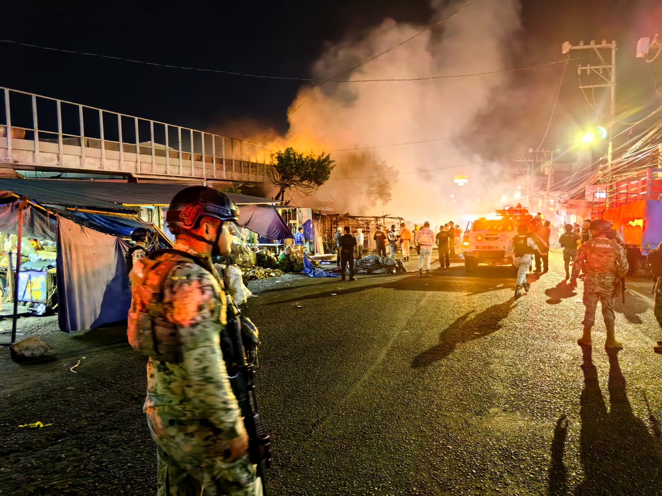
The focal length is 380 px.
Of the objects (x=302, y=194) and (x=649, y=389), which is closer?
(x=649, y=389)

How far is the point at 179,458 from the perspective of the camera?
1.58 m

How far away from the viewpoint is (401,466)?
9.18ft

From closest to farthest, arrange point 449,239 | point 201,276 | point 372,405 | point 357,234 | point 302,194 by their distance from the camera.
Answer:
point 201,276 < point 372,405 < point 449,239 < point 357,234 < point 302,194

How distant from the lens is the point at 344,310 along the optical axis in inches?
324

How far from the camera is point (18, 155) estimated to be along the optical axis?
53.5ft

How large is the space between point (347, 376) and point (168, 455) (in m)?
3.16

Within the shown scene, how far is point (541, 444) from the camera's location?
3072 mm

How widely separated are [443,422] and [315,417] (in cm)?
118

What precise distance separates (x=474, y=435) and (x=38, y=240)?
10868mm

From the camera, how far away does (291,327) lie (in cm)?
691

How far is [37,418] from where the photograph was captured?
3.70 metres

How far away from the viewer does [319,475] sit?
270cm

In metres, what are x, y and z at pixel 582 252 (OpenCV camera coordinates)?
(3.88, 0.07, 5.85)

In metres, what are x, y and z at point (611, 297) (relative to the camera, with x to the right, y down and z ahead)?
(4.08, 0.72, 5.52)

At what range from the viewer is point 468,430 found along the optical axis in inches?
131

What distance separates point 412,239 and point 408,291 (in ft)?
63.0

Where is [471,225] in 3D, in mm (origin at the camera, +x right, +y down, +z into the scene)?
(5461, -879, 14773)

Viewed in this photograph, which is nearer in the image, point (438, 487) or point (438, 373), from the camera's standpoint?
point (438, 487)

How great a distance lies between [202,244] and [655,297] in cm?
666

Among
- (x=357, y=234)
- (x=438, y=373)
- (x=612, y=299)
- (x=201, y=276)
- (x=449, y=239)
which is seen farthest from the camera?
(x=357, y=234)

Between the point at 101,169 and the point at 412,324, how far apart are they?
19014 mm

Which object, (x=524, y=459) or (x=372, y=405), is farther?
(x=372, y=405)
